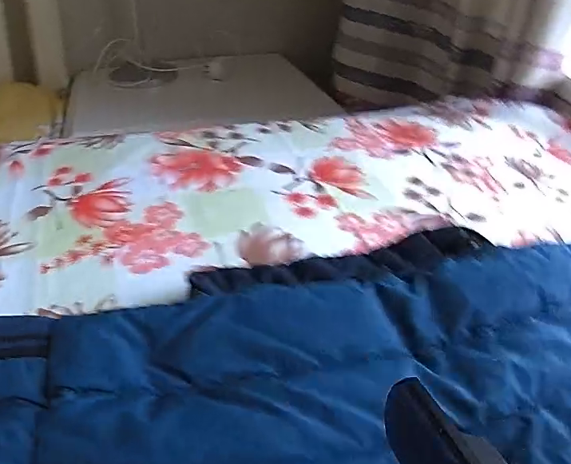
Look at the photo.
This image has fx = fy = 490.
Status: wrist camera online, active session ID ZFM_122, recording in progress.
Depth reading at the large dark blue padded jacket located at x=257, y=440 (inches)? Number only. 6.6
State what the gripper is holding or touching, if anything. Possibly touching the blue quilted fabric; no clear grip visible
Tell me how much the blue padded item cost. Can't tell from the photo
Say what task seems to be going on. Handling or folding a jacket on a bed
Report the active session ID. ZFM_122
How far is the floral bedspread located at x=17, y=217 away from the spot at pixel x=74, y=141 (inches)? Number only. 5.1
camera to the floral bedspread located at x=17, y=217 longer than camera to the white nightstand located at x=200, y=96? No.
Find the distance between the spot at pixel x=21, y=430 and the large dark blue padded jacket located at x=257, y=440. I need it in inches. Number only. 3.7
